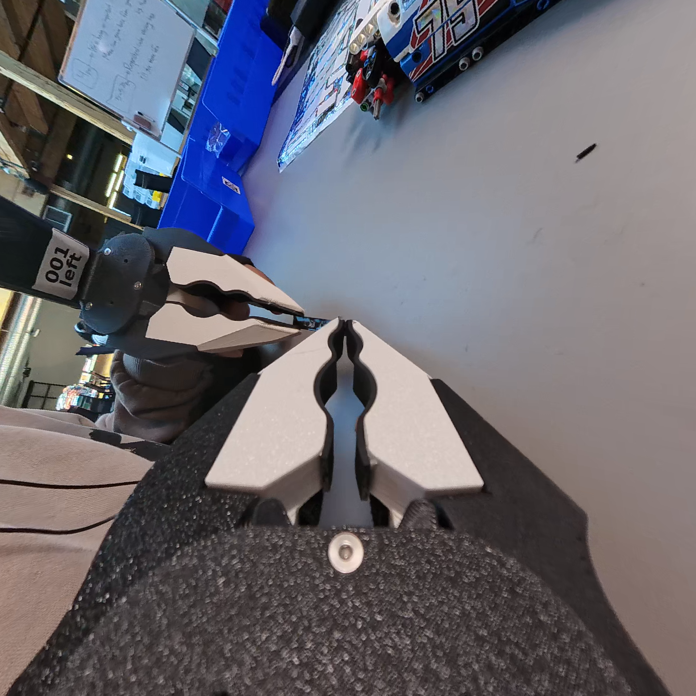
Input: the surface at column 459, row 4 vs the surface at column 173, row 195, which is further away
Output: surface at column 173, row 195
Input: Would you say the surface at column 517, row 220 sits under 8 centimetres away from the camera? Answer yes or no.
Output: No
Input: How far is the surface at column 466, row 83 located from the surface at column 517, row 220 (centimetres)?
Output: 10.9
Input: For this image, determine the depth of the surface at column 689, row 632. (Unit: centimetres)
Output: 6.8
